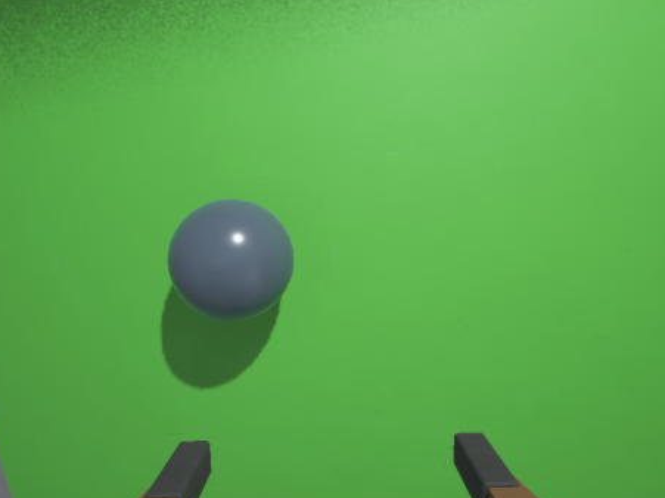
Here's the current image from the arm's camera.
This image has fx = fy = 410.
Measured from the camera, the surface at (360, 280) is 28.6 cm away.
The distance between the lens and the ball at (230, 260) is 21.3 cm.
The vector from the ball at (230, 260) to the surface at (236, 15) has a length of 16.9 cm.
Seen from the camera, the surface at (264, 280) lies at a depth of 22.3 cm.
